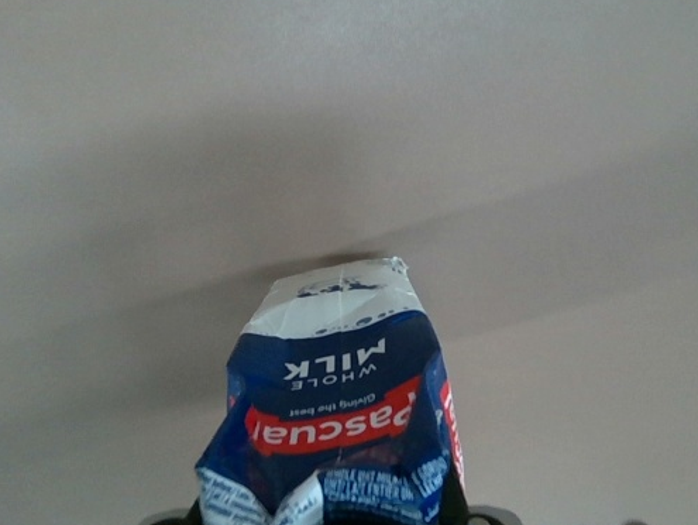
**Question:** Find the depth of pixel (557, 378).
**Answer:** about 37.6 cm

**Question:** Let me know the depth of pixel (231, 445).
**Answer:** about 12.5 cm

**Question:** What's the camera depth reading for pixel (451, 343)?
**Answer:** about 36.1 cm

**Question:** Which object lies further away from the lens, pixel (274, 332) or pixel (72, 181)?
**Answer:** pixel (72, 181)

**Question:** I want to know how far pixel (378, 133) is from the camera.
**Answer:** about 31.2 cm

